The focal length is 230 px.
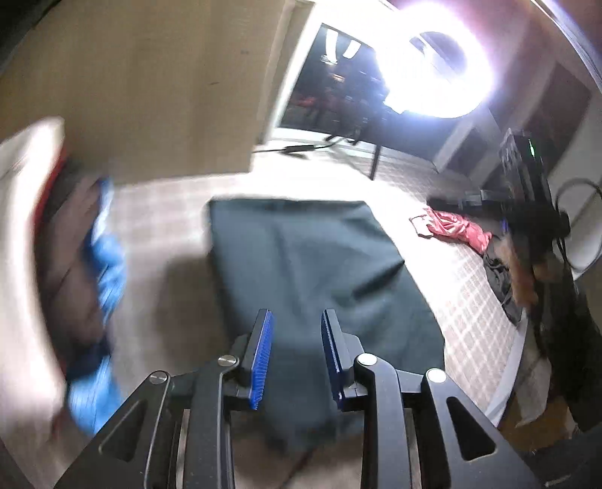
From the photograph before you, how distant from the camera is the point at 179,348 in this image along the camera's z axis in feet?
0.550

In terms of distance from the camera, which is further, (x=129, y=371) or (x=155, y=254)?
(x=155, y=254)

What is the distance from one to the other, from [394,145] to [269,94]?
513 mm

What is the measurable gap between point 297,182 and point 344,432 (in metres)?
0.343

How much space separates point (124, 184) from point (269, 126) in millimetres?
265

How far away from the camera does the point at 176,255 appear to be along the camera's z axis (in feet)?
0.696

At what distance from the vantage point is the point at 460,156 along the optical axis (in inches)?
31.65

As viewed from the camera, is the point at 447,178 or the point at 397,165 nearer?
the point at 397,165

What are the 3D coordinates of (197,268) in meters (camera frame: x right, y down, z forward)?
(-0.101, 0.014, 0.214)

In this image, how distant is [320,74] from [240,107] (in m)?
0.244

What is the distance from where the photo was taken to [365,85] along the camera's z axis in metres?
0.430

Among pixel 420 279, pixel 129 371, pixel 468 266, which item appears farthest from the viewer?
pixel 468 266

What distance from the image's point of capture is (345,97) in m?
0.451

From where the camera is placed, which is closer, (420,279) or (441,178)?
(420,279)

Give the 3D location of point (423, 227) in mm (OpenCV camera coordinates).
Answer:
(269, -58, 445)

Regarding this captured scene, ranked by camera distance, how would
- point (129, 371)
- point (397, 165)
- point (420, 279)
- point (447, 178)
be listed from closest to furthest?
point (129, 371) → point (420, 279) → point (397, 165) → point (447, 178)

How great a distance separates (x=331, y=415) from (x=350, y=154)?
1.730 ft

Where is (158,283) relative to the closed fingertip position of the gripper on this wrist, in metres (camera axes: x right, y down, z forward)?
(-0.134, -0.007, 0.059)

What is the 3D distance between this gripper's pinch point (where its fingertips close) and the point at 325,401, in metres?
0.111

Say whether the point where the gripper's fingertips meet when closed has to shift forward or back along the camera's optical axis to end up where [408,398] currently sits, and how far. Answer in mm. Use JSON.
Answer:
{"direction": "back", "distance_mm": 77}

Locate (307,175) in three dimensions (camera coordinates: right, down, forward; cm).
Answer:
(1.4, -13.5, 38.2)

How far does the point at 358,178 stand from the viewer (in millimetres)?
453

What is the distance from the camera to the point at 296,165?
387mm

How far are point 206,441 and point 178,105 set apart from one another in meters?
0.321

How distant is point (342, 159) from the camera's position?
1.568 ft

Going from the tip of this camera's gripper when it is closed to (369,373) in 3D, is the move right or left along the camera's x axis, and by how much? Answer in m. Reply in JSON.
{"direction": "right", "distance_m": 0.021}

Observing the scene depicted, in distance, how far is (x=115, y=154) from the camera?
211 mm
